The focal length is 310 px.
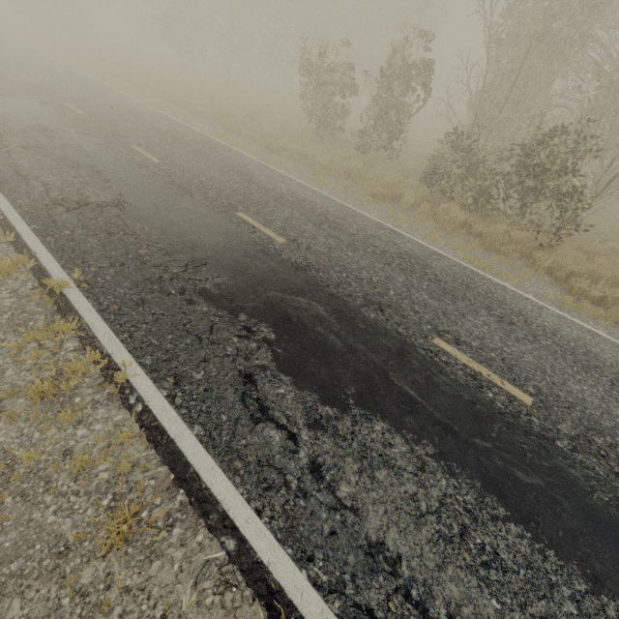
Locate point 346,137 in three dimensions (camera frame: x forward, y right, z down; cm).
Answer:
(1756, 211, -974)

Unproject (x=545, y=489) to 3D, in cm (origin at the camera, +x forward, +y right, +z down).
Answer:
(333, 255, 194)

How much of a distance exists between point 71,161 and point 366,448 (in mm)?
9238

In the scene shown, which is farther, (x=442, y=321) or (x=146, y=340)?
(x=442, y=321)

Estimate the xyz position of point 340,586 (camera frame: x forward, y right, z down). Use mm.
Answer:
(2459, 250, 2202)

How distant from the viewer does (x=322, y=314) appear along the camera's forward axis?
16.0ft

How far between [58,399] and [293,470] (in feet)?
8.59

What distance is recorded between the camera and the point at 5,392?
3.19 metres

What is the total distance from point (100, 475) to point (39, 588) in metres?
0.79

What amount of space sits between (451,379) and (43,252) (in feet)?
21.2

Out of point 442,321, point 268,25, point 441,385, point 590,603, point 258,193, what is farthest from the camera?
point 268,25

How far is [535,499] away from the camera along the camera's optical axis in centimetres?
323

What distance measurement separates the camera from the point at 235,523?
2.67m

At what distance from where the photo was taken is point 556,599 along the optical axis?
262 cm

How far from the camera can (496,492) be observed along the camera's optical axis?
10.5ft

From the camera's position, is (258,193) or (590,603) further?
(258,193)

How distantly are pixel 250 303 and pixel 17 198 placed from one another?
5.20 meters

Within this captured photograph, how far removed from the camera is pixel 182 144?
407 inches

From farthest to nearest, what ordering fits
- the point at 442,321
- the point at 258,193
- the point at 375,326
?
the point at 258,193
the point at 442,321
the point at 375,326

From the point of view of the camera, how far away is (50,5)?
28.4 m

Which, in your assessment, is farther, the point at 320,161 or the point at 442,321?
the point at 320,161

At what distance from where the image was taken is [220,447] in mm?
3107
